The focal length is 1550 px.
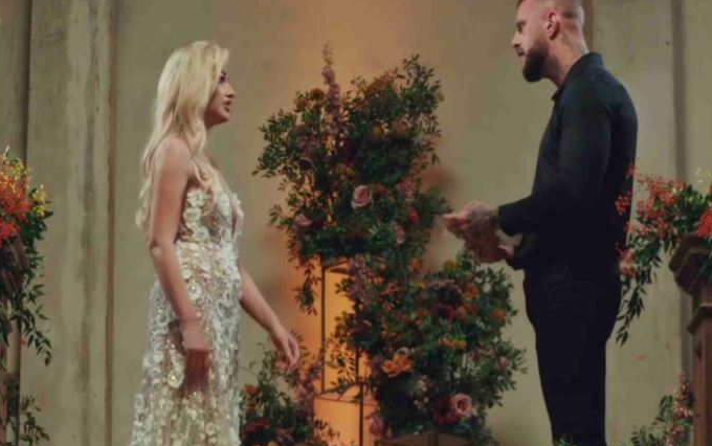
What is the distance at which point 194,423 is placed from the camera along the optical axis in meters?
4.68

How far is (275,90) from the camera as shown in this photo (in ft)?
24.1

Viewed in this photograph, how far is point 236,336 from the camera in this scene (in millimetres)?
4914

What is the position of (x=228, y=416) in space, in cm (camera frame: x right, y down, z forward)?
(-39, 60, 479)

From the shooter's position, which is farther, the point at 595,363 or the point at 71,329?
the point at 71,329

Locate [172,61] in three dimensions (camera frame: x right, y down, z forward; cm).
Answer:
(-58, -51, 491)

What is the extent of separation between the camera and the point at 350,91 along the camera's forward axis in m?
6.86

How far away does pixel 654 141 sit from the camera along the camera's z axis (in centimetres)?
687

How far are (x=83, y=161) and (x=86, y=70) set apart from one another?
0.43 metres

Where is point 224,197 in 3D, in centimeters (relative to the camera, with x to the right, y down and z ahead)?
(-41, -8, 480)

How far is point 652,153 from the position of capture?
6.87 metres

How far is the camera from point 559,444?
4.43 m

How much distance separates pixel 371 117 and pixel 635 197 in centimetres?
120

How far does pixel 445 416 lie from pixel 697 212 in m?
2.14

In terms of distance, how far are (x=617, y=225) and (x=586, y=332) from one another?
36cm

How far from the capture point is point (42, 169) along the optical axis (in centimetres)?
711

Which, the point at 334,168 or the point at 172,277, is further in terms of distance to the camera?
the point at 334,168

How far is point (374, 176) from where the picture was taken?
265 inches

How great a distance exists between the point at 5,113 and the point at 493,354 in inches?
102

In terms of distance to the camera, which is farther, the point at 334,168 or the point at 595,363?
the point at 334,168

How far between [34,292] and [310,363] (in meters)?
1.76
